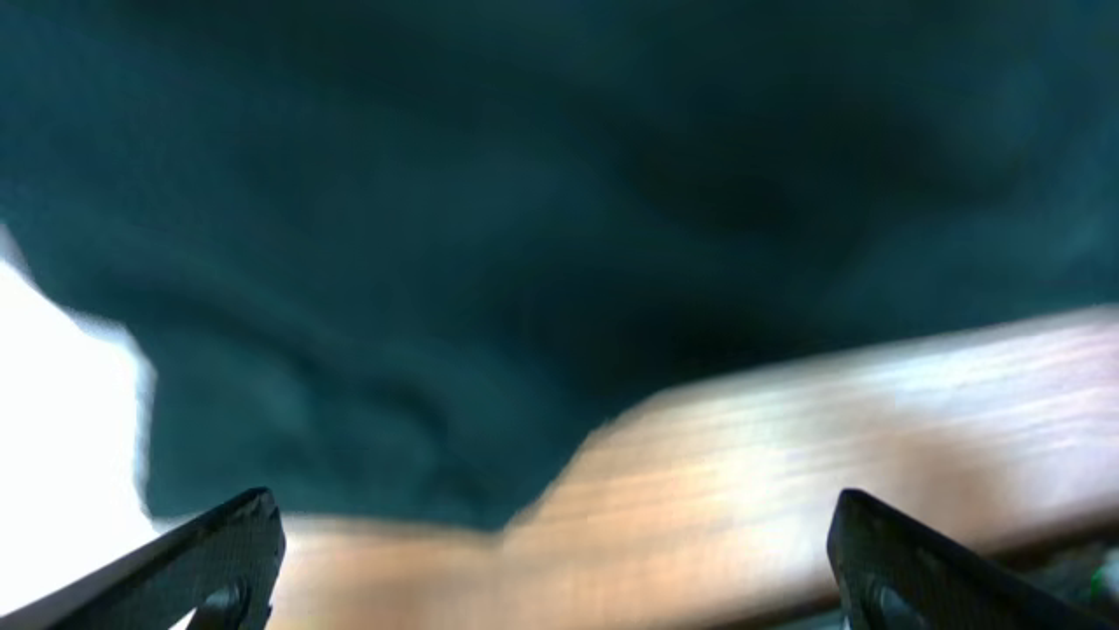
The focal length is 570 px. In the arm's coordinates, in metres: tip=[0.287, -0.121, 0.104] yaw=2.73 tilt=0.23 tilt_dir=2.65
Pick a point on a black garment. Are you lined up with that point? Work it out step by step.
Black garment: pixel (441, 219)
Spot straight below the gripper: (480, 262)
Gap right in the image ≈ -0.011 m
Gap up in the image ≈ 0.016 m
Image right, in the arm's axes = (cos(yaw), sin(yaw)) = (cos(2.73), sin(2.73)) = (-0.916, 0.400)
Image up, in the arm's axes = (-sin(yaw), cos(yaw)) = (-0.400, -0.916)
Move = gap right · image right + gap up · image up = -0.011 · (-0.916, 0.400) + 0.016 · (-0.400, -0.916) = (0.004, -0.019) m
New position = tip + move = (0.287, -0.121) + (0.004, -0.019) = (0.291, -0.140) m
Distance to move = √(0.004² + (-0.019)²) = 0.019 m
Lined up (within 0.02 m)? 0.019 < 0.02, so yes
